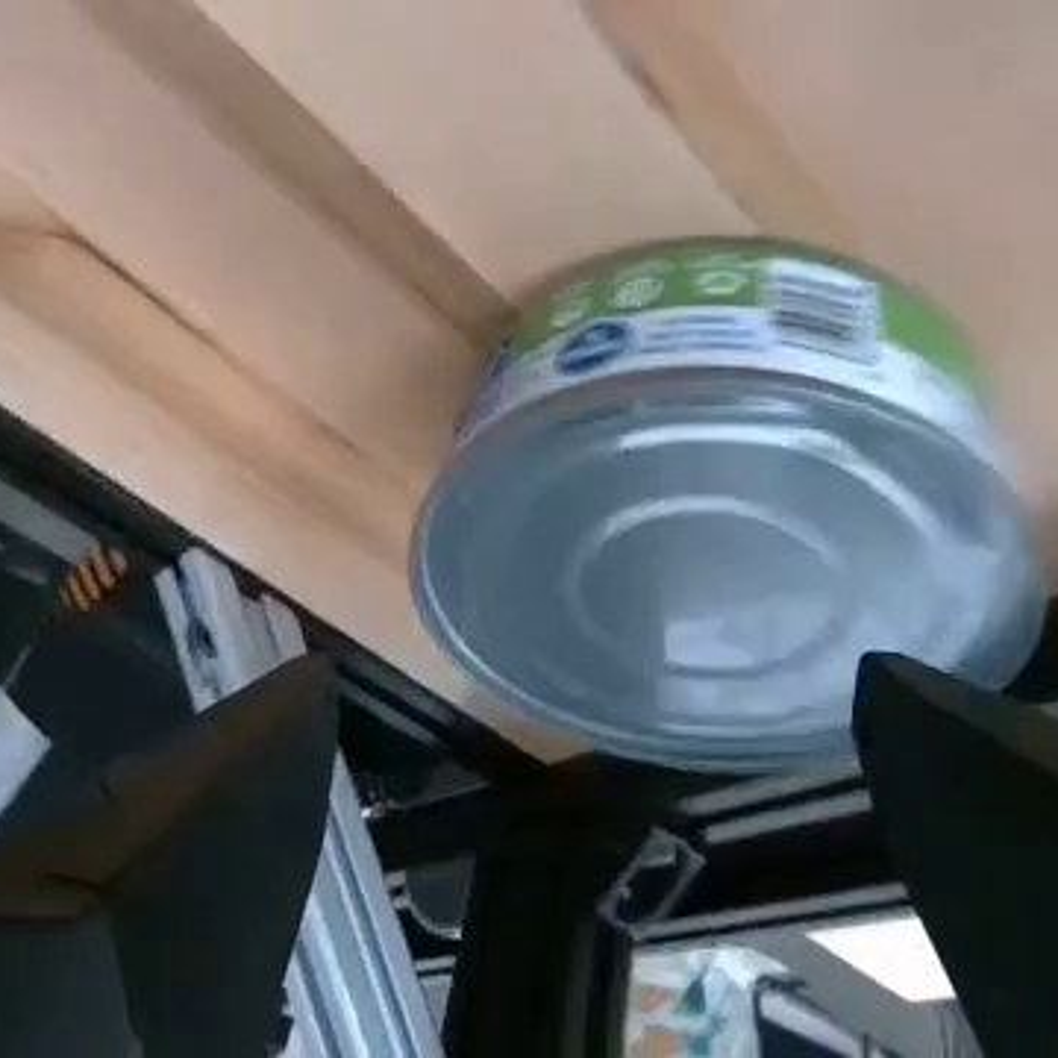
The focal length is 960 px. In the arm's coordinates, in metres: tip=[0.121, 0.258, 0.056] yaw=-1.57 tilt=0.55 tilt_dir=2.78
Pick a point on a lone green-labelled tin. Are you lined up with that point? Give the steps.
Lone green-labelled tin: pixel (739, 515)
Going straight down, the gripper lands at: (647, 506)
Offset right in the picture ~ 0.012 m
Offset up in the picture ~ 0.001 m
Picture right, in the arm's axes = (cos(yaw), sin(yaw)) = (cos(-1.57), sin(-1.57)) = (0.001, -1.000)
Picture up, in the arm's axes = (-sin(yaw), cos(yaw)) = (1.000, 0.001)
Move = offset right * picture right + offset up * picture up = 0.012 * (0.001, -1.000) + 0.001 * (1.000, 0.001) = (0.001, -0.012) m
Target = tip + move = (0.121, 0.258) + (0.001, -0.012) = (0.122, 0.246) m
Distance to move = sqrt(0.001**2 + (-0.012)**2) = 0.012 m
Lined up (within 0.02 m)? 0.012 < 0.02, so yes
